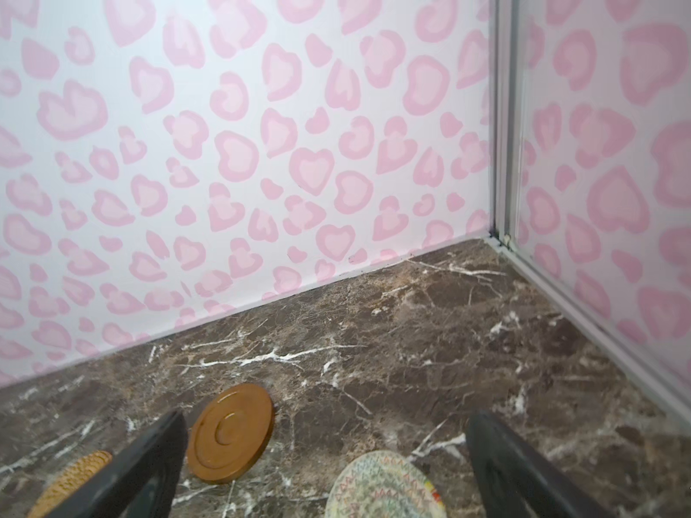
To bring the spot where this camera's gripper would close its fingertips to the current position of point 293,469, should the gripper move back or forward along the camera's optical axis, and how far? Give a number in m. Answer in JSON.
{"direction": "forward", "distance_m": 0.209}

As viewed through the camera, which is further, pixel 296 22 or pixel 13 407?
pixel 13 407

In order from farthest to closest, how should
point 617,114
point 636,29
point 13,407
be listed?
1. point 13,407
2. point 617,114
3. point 636,29

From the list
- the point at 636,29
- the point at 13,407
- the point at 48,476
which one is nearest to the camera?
the point at 636,29

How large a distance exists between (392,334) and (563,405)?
7.35 inches

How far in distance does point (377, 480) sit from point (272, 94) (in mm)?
459

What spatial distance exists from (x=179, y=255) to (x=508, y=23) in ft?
1.95

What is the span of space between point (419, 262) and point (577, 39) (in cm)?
31.8

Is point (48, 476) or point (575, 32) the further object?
point (48, 476)

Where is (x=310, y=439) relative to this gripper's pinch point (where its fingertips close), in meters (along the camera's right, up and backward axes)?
(-0.032, -0.139, -0.230)

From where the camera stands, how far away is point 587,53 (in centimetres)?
33.1

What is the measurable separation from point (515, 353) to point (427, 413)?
122 mm

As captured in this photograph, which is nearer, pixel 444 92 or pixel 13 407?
pixel 444 92

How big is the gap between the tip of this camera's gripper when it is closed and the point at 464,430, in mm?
260

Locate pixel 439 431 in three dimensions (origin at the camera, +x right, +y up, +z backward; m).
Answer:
(0.092, -0.162, -0.300)

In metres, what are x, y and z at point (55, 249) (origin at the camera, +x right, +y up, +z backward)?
(-0.510, 0.015, -0.473)

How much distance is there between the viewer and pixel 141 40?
1.190 ft

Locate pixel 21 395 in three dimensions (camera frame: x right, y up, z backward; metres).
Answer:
(-0.631, -0.249, -0.518)

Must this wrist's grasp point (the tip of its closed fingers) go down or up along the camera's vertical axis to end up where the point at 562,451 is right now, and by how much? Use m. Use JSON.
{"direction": "down", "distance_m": 0.106}

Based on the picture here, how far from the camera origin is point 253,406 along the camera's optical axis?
364mm

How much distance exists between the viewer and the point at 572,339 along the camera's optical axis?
342 millimetres

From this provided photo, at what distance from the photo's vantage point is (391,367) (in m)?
0.37

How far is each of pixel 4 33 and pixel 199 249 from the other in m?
0.35

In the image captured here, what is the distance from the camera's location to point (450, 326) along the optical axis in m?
0.40

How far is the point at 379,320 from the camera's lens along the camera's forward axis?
17.11 inches

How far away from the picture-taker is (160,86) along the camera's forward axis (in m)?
0.39

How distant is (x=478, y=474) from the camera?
0.09 m
